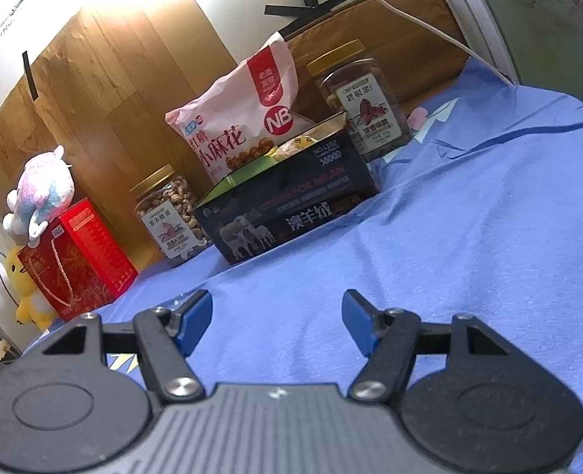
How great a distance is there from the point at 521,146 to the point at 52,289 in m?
0.802

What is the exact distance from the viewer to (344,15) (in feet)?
1.383

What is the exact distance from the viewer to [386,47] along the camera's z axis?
0.443 meters

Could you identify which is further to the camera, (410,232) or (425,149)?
(425,149)

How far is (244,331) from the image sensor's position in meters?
0.247

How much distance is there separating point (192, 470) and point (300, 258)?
264mm

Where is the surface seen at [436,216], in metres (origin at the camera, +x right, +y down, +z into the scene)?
(0.115, -0.015, 0.234)

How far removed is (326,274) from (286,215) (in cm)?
10.8

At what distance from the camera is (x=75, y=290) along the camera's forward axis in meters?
0.523

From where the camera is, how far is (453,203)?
0.234 m

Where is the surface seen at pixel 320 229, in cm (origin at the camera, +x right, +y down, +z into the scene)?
(2.9, -0.7, 31.1)

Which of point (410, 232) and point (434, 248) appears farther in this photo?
point (410, 232)

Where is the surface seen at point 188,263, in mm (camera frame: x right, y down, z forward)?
(-161, 42, 479)

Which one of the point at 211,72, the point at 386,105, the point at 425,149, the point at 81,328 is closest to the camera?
the point at 81,328

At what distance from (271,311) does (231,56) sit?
43.6 cm

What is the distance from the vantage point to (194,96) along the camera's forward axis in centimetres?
49.8

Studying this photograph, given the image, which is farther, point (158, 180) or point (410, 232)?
point (158, 180)

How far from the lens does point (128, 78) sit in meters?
0.473

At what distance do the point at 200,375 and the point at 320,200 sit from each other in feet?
0.670

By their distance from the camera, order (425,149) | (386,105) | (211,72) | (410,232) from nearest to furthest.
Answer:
(410,232), (425,149), (386,105), (211,72)

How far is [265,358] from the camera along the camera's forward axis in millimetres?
208

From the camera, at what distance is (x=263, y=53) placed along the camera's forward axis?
420 mm

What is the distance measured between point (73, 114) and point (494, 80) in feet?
2.519
